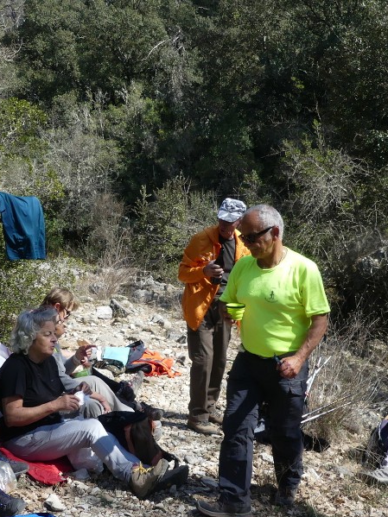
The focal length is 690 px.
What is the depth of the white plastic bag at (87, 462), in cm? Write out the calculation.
Endpoints: (69, 462), (102, 462)
Actual span ≈ 19.9 cm
Apparent span = 102 - 69 = 33 px
Distance from the camera = focal length × actual span / apparent span = 690 × 19.9 / 33 = 416.1 cm
